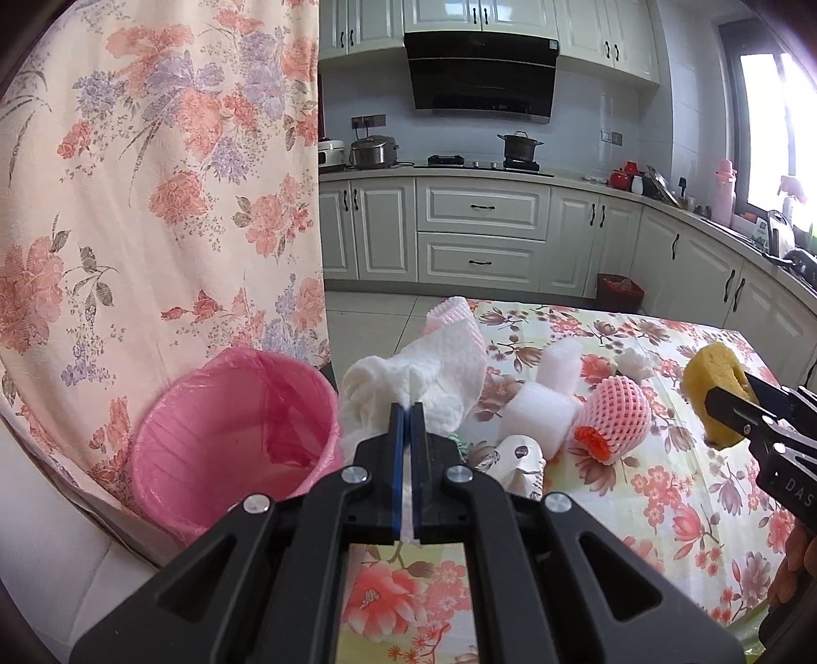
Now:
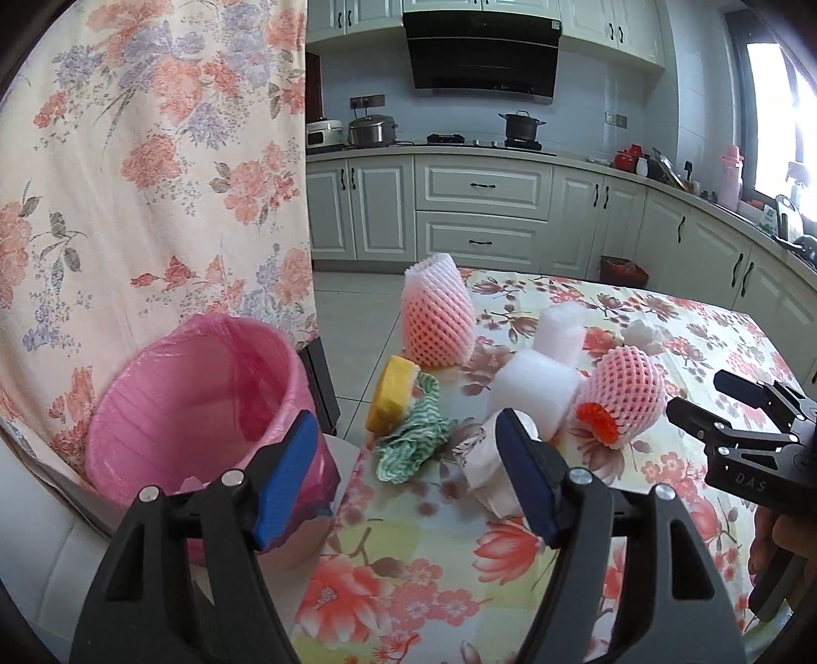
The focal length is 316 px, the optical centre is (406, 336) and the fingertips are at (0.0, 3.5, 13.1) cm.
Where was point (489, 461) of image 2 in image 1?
[503, 478]
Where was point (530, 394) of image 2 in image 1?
[534, 421]
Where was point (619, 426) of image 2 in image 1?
[610, 446]
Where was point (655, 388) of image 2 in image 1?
[642, 413]
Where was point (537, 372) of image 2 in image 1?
[541, 402]
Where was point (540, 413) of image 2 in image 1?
[543, 437]
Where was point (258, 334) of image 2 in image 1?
[291, 368]
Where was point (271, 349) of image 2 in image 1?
[304, 381]
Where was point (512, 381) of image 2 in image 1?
[520, 410]
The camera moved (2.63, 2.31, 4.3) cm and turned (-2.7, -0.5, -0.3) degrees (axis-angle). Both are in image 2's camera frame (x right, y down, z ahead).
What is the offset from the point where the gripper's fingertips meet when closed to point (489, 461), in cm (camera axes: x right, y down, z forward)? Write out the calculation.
Same point in image 1: (503, 478)
Lens distortion: too large to triangulate
Depth ≈ 20.6 cm
Right of the camera ≈ 5.9 cm
Down from the camera ≈ 8.8 cm
Offset = (right, down, depth) - fingertips = (5.9, 8.8, 20.6) - (0.0, 3.5, 13.1) = (5.9, 5.3, 7.5) cm
Would the fingertips close on that exact spot? no
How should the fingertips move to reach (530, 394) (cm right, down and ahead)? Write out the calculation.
Same point in image 1: (534, 421)
Lens distortion: too large to triangulate
Depth ≈ 23.6 cm
Right of the camera ≈ 9.9 cm
Down from the camera ≈ 4.6 cm
Offset = (right, down, depth) - fingertips = (9.9, 4.6, 23.6) - (0.0, 3.5, 13.1) = (9.9, 1.1, 10.5) cm
Would the fingertips close on that exact spot? no
